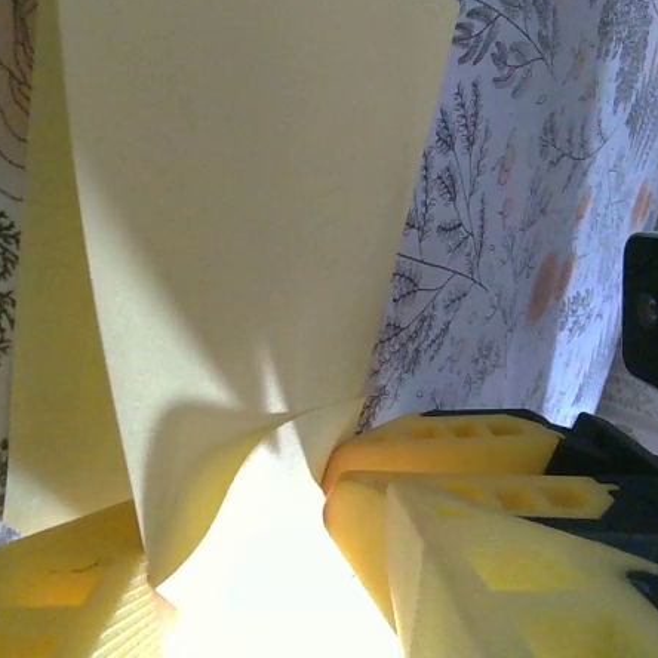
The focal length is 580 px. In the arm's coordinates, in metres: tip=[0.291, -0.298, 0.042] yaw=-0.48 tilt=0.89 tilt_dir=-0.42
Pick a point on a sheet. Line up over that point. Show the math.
Sheet: at (242, 169)
Going straight down, the gripper lands at: (192, 461)
Error right in the image ~ 0.018 m
Error up in the image ~ 0.051 m
Image right, in the arm's axes = (cos(yaw), sin(yaw)) = (cos(-0.48), sin(-0.48)) = (0.887, -0.462)
Image up, in the arm's axes = (-sin(yaw), cos(yaw)) = (0.462, 0.887)
Move = error right * image right + error up * image up = 0.018 * (0.887, -0.462) + 0.051 * (0.462, 0.887) = (0.040, 0.037) m
Goal = tip + move = (0.291, -0.298) + (0.040, 0.037) = (0.331, -0.261) m
Length of the move = sqrt(0.040**2 + 0.037**2) = 0.054 m
Lined up to begin with (within 0.02 m)? 0.054 >= 0.02, so no
